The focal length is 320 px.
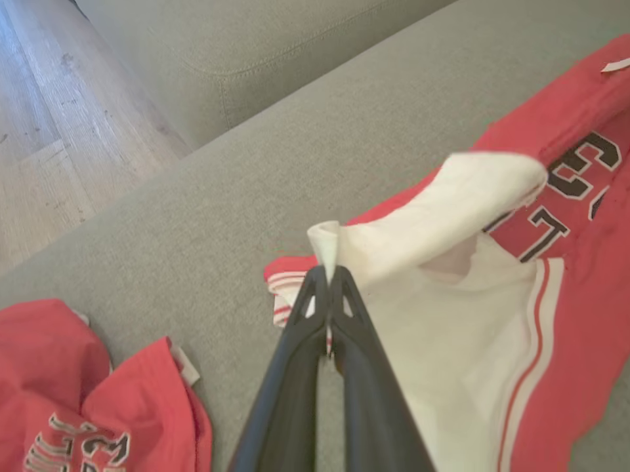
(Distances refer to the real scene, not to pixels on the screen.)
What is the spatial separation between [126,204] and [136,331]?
129mm

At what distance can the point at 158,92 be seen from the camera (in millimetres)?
574

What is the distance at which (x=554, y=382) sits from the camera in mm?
164

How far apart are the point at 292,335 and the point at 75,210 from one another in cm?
89.7

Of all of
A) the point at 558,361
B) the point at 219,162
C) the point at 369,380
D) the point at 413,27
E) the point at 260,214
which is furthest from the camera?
the point at 413,27

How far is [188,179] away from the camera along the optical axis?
29.9 centimetres

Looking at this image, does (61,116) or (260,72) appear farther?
(61,116)

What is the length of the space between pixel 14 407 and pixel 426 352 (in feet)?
0.79

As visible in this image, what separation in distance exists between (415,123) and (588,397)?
0.768 ft

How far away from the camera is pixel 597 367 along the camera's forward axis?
16.6cm

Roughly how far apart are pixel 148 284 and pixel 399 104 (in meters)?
0.27

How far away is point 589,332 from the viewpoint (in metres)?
0.17

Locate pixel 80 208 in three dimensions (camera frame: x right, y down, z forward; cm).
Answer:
(-55.9, -6.6, 77.3)

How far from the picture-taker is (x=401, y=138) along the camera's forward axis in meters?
0.28

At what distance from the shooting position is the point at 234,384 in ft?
0.64

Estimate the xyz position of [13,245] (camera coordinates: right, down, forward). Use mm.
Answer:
(-698, 22, 739)

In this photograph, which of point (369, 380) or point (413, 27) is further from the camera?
point (413, 27)

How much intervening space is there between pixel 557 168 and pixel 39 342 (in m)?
0.37

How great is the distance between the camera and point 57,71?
3.521ft

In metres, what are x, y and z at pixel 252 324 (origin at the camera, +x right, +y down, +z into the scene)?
(-0.041, 0.058, 0.211)

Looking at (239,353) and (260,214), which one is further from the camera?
(260,214)

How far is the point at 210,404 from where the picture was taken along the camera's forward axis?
0.622 ft

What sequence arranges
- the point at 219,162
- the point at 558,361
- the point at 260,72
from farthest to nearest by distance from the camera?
the point at 260,72 → the point at 219,162 → the point at 558,361
